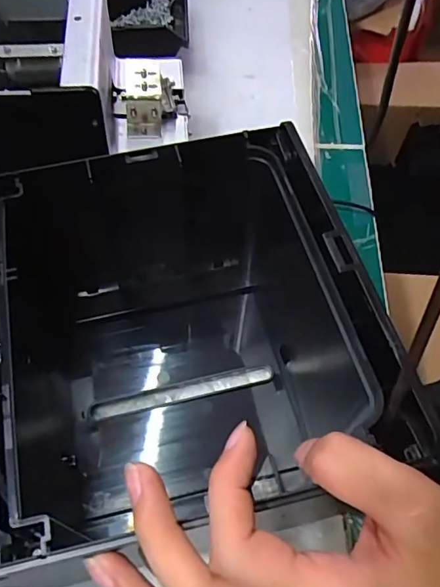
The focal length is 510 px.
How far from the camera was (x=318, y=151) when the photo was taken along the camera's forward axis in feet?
1.57

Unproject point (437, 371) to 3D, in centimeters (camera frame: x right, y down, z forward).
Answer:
(32.9, 11.8, 79.3)

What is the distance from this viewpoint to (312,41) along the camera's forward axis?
54.9 cm

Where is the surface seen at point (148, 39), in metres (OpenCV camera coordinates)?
(-0.066, -0.234, 0.466)

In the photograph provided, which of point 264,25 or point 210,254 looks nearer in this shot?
point 210,254

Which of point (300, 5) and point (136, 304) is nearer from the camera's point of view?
point (136, 304)

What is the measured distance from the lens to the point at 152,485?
6.98 inches

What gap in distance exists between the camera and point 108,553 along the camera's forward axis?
0.596ft

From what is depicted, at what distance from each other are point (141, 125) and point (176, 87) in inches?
1.94

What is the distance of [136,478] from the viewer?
17.8cm

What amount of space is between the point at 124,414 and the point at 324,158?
0.30m

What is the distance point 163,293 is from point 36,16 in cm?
22.5

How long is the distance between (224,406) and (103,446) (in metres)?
0.08

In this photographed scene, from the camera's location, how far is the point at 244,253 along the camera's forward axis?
15.07 inches

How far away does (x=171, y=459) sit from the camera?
31.8 centimetres

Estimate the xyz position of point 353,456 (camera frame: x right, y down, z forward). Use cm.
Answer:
(4.7, 5.8, 18.4)

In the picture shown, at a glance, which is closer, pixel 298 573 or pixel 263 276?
pixel 298 573

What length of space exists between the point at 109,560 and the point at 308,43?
0.53 meters

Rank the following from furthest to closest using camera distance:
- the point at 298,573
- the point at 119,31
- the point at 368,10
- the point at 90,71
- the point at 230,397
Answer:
1. the point at 368,10
2. the point at 119,31
3. the point at 230,397
4. the point at 90,71
5. the point at 298,573

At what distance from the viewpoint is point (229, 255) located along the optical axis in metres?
0.38

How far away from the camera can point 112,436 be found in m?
0.33

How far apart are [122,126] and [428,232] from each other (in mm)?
863

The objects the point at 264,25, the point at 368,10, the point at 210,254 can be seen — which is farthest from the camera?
the point at 368,10
